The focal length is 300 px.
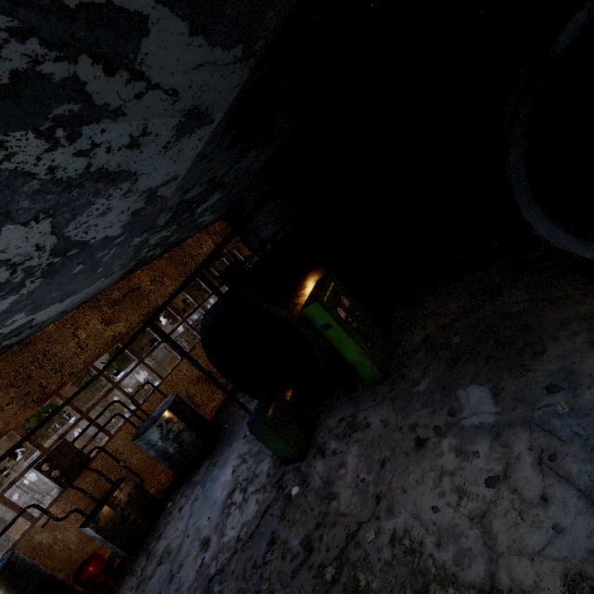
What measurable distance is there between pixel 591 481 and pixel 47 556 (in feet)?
39.7

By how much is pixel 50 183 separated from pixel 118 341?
28.2 feet

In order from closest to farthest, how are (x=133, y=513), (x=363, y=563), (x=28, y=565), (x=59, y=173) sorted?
(x=363, y=563), (x=59, y=173), (x=28, y=565), (x=133, y=513)

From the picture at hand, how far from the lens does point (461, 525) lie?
3.57 m

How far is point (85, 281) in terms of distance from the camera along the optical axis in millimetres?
9586

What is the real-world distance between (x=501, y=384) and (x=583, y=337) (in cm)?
127

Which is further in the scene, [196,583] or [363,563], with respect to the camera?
[196,583]

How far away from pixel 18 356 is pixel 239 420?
740cm

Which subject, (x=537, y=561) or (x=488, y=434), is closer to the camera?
(x=537, y=561)

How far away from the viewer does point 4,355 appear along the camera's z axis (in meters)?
9.27

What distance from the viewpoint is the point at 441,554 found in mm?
3500

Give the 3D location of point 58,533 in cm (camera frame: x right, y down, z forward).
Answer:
(-672, 664, 835)

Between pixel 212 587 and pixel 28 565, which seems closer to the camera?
pixel 212 587

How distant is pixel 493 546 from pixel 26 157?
7328mm

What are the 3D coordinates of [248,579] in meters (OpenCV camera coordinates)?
(-0.85, 4.91, 5.16)

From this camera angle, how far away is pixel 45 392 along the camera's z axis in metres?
9.55

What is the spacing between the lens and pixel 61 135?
406 cm

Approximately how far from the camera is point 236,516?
669 cm

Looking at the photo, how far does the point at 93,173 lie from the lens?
5.26m

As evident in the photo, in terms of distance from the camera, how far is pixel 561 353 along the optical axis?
432 centimetres

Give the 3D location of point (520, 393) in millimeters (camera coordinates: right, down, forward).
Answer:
(3229, 1390, 4297)

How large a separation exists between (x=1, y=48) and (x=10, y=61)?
15 cm

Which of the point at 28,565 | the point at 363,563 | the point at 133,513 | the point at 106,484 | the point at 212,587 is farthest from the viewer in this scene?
the point at 106,484
